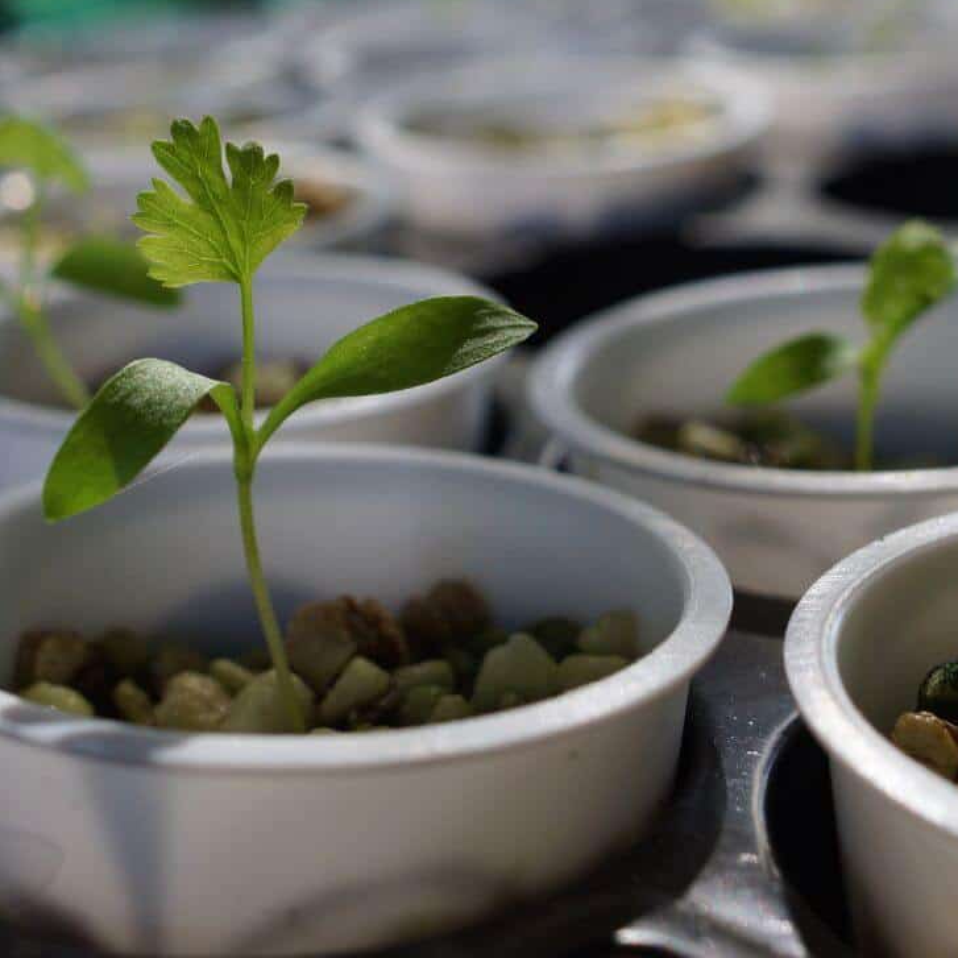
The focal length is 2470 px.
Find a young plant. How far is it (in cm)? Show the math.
Location: (171, 393)
Endpoints: (82, 511), (305, 207)
Size in the image = sqrt((305 - 82)^2 + (511 - 207)^2) = 377 px
Physical size ≈ 2.2 cm
Depth = focal length * physical size / size in the image = 2470 * 2.2 / 377 = 14.4 cm
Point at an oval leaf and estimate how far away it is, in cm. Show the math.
Location: (407, 349)
Endpoints: (258, 432), (515, 312)
Size in the image = sqrt((515 - 258)^2 + (432 - 312)^2) = 284 px
Physical size ≈ 1.7 cm
Depth = focal length * physical size / size in the image = 2470 * 1.7 / 284 = 14.8 cm
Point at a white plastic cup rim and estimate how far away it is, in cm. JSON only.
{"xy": [299, 753], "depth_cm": 13.8}
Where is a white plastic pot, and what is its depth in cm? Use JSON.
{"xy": [200, 339], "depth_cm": 24.4}
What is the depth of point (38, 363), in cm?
23.3
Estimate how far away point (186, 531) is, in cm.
17.6
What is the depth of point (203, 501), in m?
0.17
